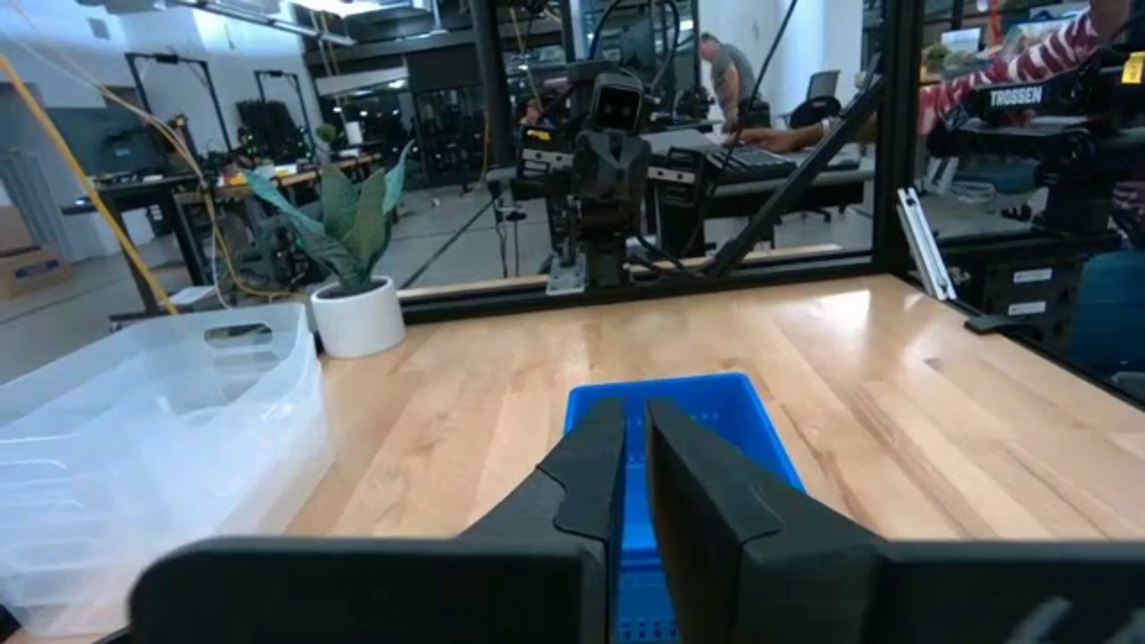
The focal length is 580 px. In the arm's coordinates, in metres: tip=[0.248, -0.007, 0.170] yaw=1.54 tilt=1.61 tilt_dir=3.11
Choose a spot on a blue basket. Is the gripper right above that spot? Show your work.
Blue basket: at (718, 399)
Where the gripper would land: below the image
Error right in the image ≈ 0.065 m
Error up in the image ≈ 0.236 m
Image right, in the arm's axes = (cos(yaw), sin(yaw)) = (cos(1.54), sin(1.54)) = (0.031, 1.000)
Image up, in the arm's axes = (-sin(yaw), cos(yaw)) = (-1.000, 0.031)
Move = error right × image right + error up × image up = 0.065 × (0.031, 1.000) + 0.236 × (-1.000, 0.031) = (-0.234, 0.072) m
Target = tip + move = (0.248, -0.007) + (-0.234, 0.072) = (0.014, 0.065) m
Length of the move = √((-0.234)² + 0.072²) = 0.245 m
Lined up (within 0.02 m)? 0.245 ≥ 0.02, so no
